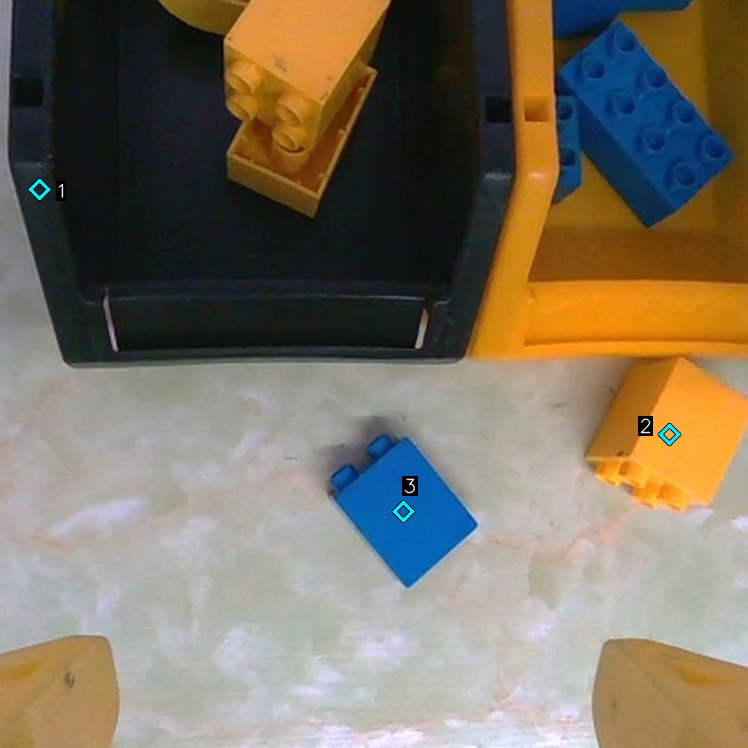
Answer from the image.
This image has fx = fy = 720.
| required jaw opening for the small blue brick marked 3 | 4.0 cm |
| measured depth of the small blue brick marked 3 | 23.1 cm |
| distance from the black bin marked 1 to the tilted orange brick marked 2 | 19.7 cm |
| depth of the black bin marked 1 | 16.6 cm |
